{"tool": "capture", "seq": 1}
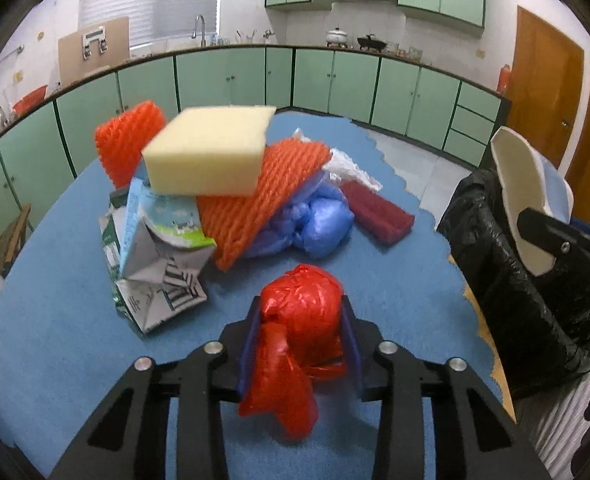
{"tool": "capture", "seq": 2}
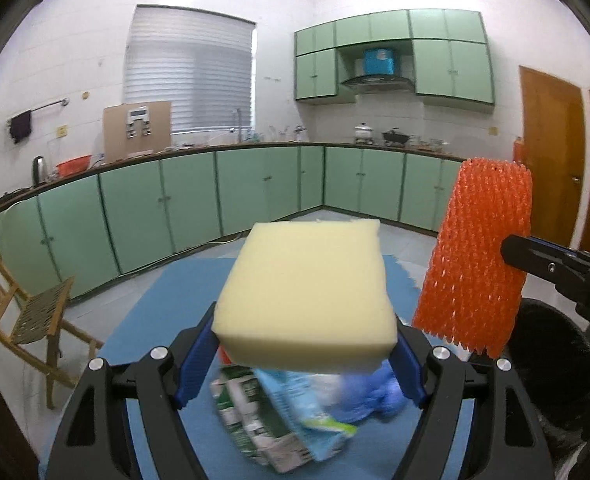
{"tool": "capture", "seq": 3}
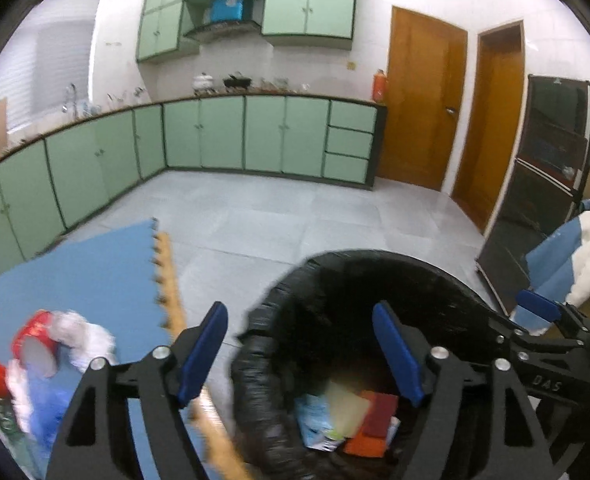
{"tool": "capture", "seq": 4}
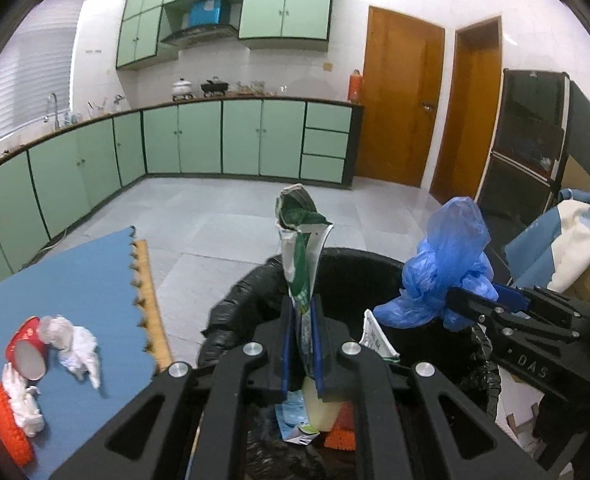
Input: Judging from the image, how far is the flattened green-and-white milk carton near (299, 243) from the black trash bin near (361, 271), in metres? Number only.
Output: 0.247
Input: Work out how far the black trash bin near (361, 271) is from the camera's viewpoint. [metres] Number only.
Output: 0.335
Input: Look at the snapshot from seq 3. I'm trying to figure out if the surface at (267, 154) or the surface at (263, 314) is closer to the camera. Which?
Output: surface at (263, 314)
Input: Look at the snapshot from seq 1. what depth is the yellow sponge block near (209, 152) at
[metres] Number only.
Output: 0.130
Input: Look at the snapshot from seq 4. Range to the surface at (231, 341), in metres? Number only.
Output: 0.188
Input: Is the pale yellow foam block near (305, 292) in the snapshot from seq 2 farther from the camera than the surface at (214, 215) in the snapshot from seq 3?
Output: No
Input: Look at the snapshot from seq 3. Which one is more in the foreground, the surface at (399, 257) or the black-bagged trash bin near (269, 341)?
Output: black-bagged trash bin near (269, 341)
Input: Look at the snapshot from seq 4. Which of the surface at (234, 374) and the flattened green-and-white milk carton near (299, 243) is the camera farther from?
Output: flattened green-and-white milk carton near (299, 243)
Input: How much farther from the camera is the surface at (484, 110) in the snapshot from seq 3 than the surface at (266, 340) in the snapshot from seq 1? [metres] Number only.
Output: 1.473
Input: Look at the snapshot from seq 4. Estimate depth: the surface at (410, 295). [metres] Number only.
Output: 0.156
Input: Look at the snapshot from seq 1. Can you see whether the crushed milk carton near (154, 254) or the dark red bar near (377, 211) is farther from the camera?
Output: dark red bar
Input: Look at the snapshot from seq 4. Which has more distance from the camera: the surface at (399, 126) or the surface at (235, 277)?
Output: surface at (399, 126)
